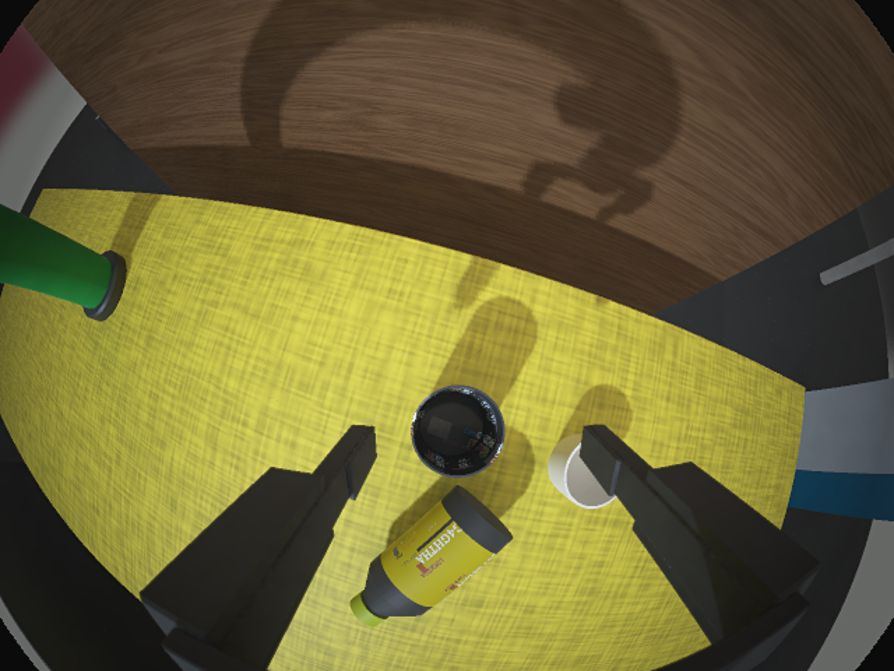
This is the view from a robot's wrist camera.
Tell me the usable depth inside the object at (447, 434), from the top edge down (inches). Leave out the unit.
2.7
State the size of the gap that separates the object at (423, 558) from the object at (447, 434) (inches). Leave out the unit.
0.7
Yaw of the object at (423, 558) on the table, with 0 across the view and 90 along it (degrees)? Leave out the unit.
46
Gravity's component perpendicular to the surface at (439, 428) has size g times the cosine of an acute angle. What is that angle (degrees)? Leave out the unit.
0
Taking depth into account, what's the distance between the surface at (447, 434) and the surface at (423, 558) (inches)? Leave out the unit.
3.8
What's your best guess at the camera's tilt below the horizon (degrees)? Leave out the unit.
78
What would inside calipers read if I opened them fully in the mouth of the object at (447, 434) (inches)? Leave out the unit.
2.0
